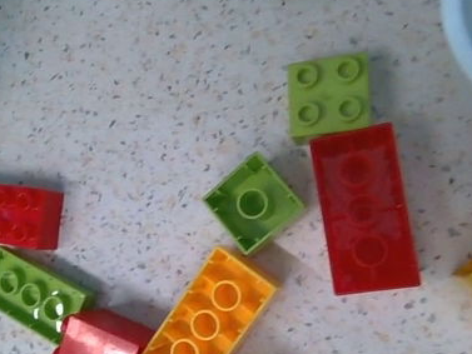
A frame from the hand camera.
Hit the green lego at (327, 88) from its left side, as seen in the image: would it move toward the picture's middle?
no
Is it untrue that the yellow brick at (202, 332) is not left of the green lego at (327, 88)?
yes
